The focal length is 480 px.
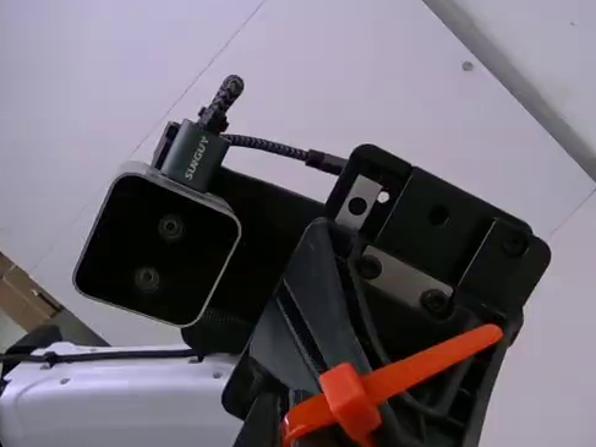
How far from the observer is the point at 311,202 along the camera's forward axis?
0.568 ft

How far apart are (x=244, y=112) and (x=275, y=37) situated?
126 mm

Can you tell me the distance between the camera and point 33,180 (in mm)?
783

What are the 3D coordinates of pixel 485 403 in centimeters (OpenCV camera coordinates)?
(3.9, 3.8, 10.0)

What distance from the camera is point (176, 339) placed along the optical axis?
82.7 cm

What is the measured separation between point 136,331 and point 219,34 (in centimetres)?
51.3

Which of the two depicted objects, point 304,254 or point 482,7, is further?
point 482,7

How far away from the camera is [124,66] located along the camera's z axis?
2.500 feet

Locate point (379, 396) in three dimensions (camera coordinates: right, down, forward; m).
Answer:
(0.014, 0.029, 0.081)

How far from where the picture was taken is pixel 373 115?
2.583 feet

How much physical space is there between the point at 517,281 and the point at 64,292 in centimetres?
82.1

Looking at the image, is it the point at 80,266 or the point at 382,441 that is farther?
the point at 80,266

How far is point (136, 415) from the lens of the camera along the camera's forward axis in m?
0.263

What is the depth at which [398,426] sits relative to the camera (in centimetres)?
7.8

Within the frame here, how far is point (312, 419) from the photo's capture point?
7.6cm

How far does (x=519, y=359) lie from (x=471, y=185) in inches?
11.56

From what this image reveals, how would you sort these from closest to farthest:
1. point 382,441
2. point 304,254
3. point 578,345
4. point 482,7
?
point 382,441 → point 304,254 → point 578,345 → point 482,7

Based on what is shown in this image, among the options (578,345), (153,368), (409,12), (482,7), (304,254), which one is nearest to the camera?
(304,254)

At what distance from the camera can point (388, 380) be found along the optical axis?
0.277 feet

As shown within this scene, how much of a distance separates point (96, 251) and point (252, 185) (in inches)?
2.26

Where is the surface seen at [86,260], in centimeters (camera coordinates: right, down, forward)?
(-6.4, 1.1, 14.4)

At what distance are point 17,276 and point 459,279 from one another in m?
3.049

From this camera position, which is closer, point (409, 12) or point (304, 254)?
point (304, 254)
